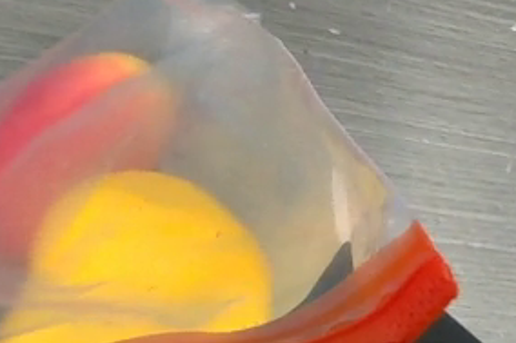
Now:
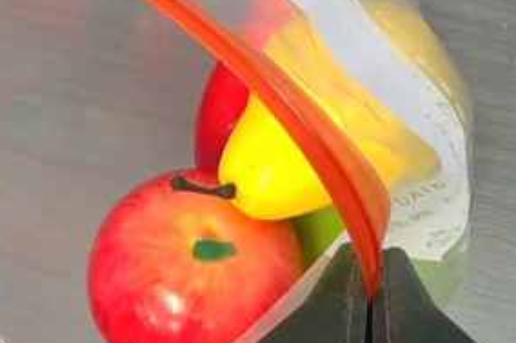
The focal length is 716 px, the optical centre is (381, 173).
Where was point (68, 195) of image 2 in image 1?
out of view
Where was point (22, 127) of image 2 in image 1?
out of view
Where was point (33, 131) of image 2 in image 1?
out of view
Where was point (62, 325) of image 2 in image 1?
out of view
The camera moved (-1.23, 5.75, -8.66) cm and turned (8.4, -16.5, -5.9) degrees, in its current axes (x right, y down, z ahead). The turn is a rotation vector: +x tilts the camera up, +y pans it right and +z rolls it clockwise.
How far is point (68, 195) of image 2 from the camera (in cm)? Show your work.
Match in image 1: out of view, so can't triangulate
Estimated depth ≈ 42.7 cm
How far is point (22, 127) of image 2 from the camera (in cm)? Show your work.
Match in image 1: out of view, so can't triangulate
Estimated depth ≈ 43.1 cm
